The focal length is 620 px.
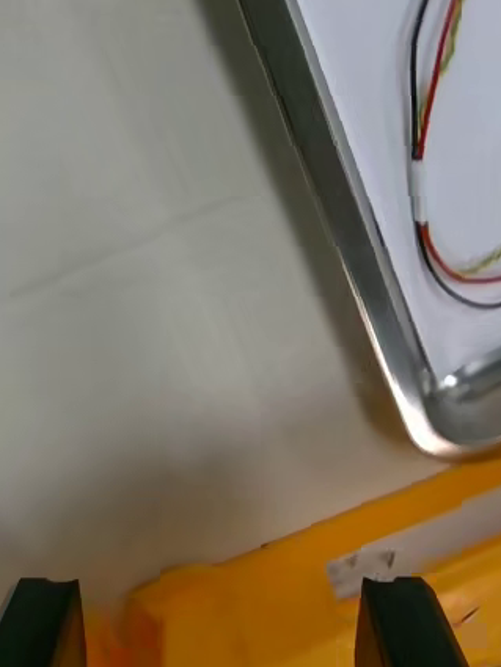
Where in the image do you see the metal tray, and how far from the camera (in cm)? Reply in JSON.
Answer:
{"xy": [322, 156], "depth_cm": 20.1}

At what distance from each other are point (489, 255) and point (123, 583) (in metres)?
0.213

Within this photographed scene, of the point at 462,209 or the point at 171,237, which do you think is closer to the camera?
the point at 171,237

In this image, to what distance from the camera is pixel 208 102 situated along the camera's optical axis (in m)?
0.201

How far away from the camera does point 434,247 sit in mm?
243

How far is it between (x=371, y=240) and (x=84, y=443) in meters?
0.136

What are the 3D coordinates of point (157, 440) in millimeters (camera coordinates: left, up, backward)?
(38, -43, -254)

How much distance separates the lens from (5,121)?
18.8 centimetres

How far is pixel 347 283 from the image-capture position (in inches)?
8.80

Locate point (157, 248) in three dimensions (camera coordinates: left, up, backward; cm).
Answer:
(3.3, 3.0, -21.9)

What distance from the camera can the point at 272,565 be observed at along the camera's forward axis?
28.1 centimetres

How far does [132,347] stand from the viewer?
9.17 inches

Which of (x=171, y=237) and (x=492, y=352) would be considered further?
(x=492, y=352)

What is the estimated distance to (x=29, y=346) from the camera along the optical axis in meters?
0.221

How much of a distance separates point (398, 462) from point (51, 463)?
0.153 metres

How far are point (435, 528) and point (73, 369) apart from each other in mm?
163

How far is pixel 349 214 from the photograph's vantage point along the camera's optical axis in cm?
21.2

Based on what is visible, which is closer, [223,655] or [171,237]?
[171,237]
